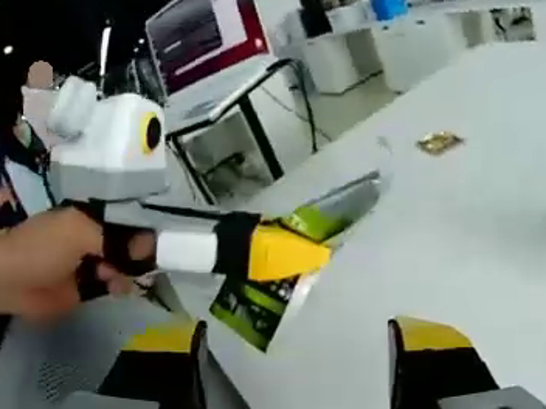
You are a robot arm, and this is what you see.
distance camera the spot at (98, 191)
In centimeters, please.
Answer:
Around 17.1 centimeters.
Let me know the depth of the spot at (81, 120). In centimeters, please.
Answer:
Around 16.8 centimeters.
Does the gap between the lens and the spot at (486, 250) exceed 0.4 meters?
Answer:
No.
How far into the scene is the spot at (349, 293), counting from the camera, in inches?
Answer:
Around 12.3 inches.
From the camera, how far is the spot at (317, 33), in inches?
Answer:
Around 138.3 inches.
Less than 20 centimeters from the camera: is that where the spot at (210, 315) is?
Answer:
No.
